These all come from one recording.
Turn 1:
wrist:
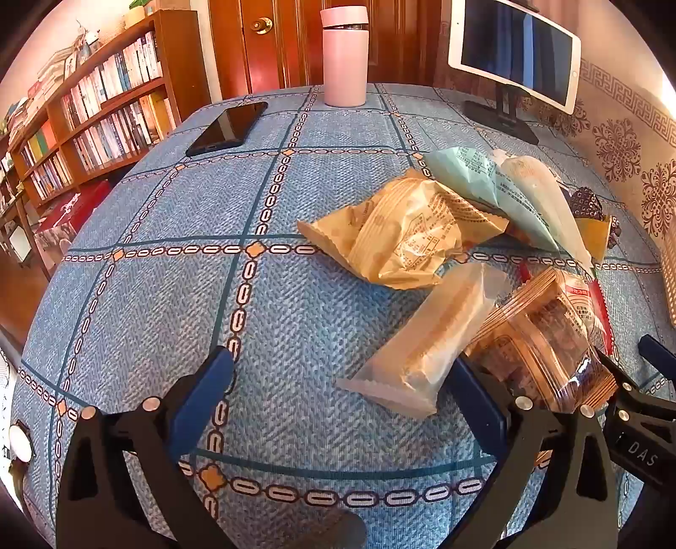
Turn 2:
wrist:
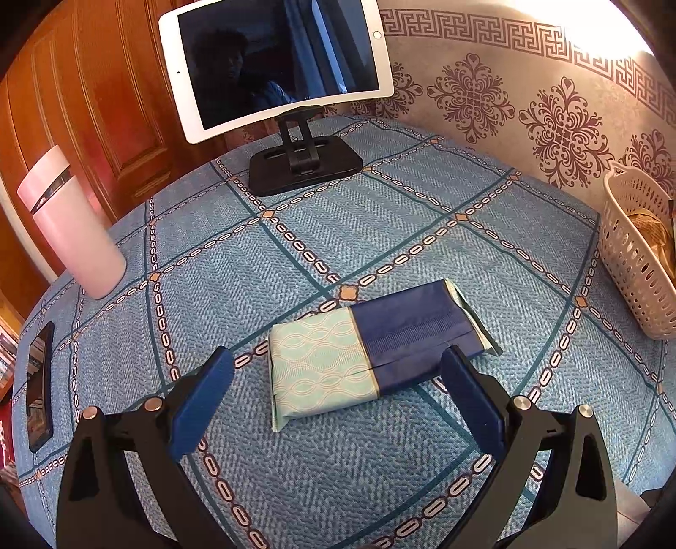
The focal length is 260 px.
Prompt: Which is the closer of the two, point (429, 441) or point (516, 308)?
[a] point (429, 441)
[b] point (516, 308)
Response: [a] point (429, 441)

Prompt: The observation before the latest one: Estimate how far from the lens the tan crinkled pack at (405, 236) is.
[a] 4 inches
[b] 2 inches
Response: [a] 4 inches

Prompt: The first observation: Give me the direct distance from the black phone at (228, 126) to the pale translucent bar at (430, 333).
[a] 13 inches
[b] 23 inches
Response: [a] 13 inches

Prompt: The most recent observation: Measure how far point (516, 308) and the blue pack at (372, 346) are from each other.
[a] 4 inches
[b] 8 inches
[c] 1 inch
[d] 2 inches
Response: [a] 4 inches

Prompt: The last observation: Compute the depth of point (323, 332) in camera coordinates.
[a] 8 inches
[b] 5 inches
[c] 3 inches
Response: [b] 5 inches

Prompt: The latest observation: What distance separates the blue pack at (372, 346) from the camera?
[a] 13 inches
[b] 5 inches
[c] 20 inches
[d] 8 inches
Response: [b] 5 inches

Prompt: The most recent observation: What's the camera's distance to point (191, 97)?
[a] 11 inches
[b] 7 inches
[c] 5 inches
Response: [b] 7 inches

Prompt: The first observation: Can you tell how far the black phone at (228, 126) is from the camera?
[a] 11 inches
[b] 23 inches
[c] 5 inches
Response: [a] 11 inches

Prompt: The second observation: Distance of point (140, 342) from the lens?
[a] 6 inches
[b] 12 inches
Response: [a] 6 inches

